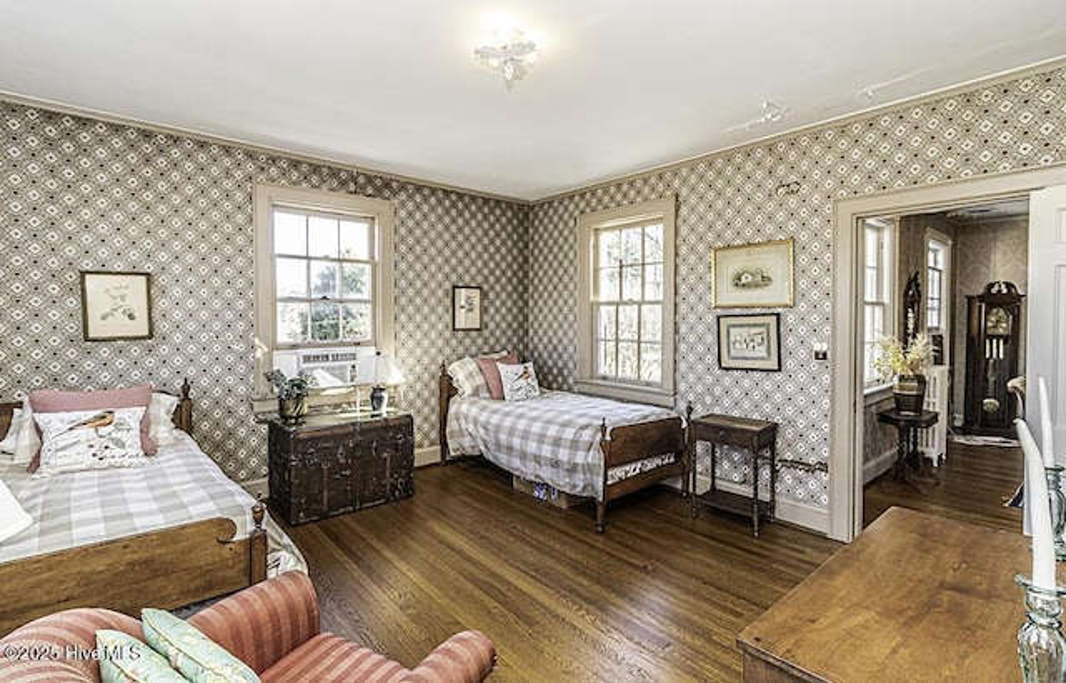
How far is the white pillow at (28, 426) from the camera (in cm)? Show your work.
Edges: (27, 396), (15, 462)
True size ≈ 36.8 cm
Apparent size = sqrt((27 - 15)^2 + (462 - 396)^2) = 67 px
Focal length ≈ 540 px
Depth = focal length * true size / apparent size = 540 * 36.8 / 67 = 296.6 cm
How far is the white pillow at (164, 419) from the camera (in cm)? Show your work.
Edges: (165, 393), (158, 447)
True size ≈ 33.9 cm
Apparent size = sqrt((165 - 158)^2 + (447 - 393)^2) = 54 px
Depth = focal length * true size / apparent size = 540 * 33.9 / 54 = 339.0 cm
